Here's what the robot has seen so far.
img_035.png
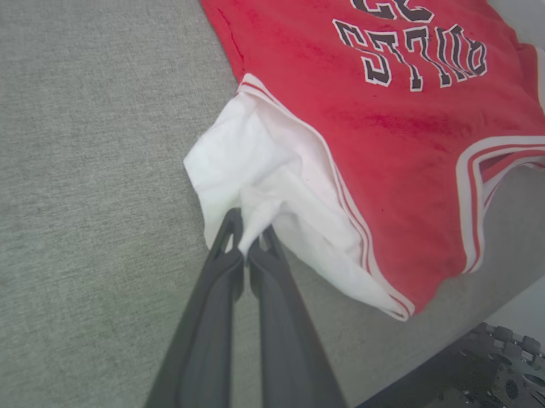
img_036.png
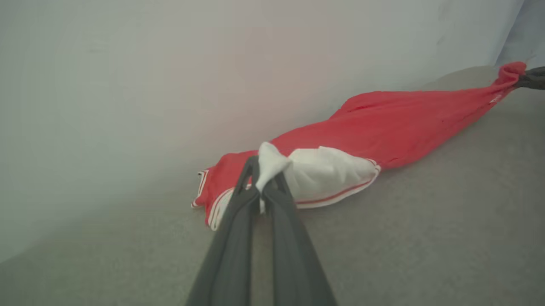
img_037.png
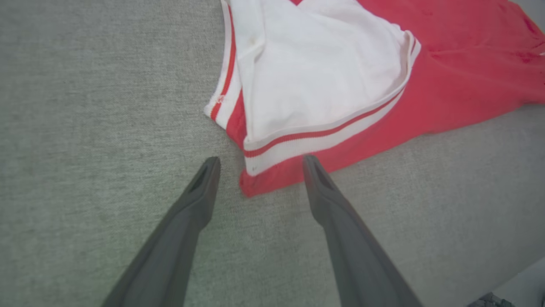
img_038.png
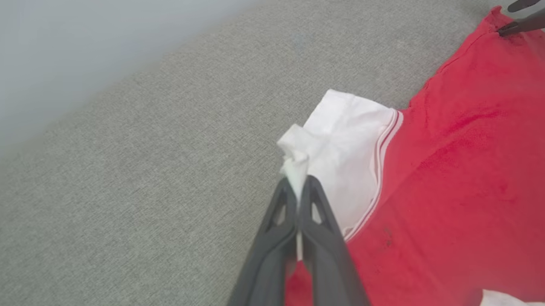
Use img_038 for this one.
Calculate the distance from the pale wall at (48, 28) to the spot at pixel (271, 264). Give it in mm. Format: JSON {"answer_mm": 472}
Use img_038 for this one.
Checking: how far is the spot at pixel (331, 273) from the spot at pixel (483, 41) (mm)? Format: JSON {"answer_mm": 362}
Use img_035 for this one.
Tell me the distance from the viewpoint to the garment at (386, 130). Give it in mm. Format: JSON {"answer_mm": 195}
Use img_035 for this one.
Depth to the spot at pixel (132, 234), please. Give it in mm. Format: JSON {"answer_mm": 134}
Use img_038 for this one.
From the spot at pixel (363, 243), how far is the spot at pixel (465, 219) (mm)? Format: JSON {"answer_mm": 88}
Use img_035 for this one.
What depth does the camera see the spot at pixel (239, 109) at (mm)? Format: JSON {"answer_mm": 159}
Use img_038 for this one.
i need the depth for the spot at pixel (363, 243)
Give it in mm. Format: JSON {"answer_mm": 213}
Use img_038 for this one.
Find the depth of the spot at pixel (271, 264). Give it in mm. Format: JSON {"answer_mm": 69}
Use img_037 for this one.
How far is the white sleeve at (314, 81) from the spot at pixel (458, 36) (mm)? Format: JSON {"answer_mm": 177}
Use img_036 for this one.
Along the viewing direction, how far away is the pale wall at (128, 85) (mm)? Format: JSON {"answer_mm": 337}
